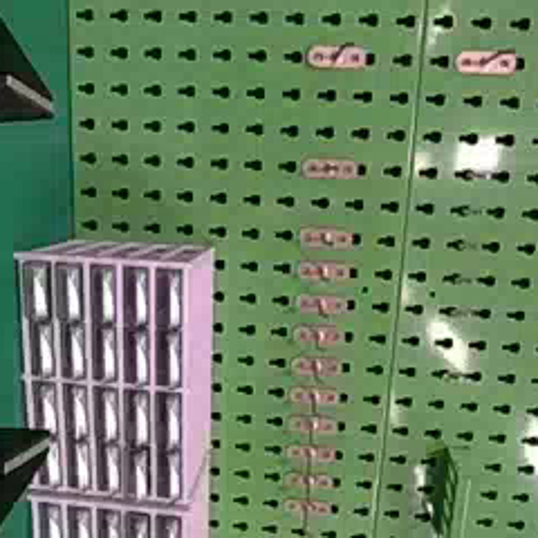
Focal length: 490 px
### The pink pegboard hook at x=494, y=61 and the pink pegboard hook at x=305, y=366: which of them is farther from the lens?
the pink pegboard hook at x=305, y=366

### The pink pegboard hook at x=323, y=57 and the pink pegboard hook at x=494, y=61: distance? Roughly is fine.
about 23cm

